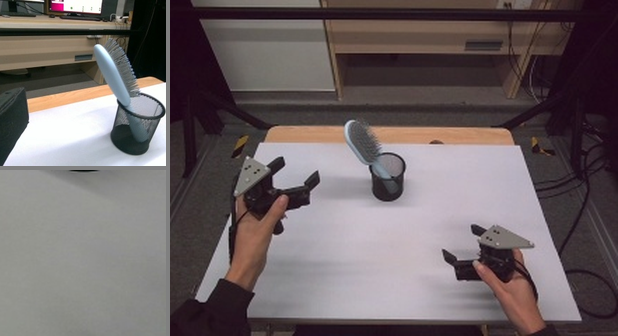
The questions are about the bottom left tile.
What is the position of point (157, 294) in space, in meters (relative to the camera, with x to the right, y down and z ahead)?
(0.049, 0.027, 0.183)

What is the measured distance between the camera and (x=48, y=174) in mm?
288

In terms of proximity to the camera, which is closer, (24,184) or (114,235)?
(114,235)

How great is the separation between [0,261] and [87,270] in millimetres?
66

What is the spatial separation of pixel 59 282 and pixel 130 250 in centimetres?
6.1

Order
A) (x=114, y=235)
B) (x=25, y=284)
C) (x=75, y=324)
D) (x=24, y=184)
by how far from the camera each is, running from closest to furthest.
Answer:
(x=75, y=324), (x=25, y=284), (x=114, y=235), (x=24, y=184)

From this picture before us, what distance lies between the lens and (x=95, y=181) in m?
0.277

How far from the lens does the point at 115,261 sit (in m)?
0.202

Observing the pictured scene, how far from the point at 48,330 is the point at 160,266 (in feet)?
0.301

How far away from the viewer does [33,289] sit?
0.185 meters

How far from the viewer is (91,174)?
0.287 meters

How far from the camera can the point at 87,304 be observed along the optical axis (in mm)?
177

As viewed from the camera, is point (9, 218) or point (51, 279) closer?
point (51, 279)

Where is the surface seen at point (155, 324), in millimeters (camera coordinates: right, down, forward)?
(44, 43, 168)

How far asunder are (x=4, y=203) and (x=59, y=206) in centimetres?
5.3

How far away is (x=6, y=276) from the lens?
0.631 feet

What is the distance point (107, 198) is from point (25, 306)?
5.27 inches

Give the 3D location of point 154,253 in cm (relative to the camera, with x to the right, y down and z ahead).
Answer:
(5.4, 0.0, 20.8)

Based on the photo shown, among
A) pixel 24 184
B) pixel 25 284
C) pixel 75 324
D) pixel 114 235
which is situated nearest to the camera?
pixel 75 324

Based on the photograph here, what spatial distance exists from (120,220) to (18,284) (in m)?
0.103

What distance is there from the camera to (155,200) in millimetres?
254

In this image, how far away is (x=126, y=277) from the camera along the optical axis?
0.192m
